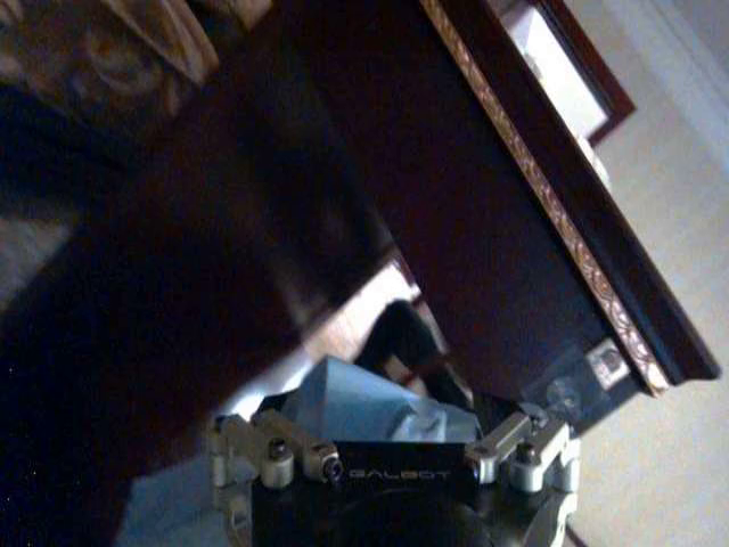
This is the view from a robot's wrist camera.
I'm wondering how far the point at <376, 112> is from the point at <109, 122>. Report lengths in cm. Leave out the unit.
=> 62.4
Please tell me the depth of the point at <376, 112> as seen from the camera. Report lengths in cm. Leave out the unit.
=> 37.3
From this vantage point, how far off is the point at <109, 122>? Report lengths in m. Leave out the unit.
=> 0.716
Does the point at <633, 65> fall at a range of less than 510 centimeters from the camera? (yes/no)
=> Yes.
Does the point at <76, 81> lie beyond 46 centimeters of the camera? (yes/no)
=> Yes.
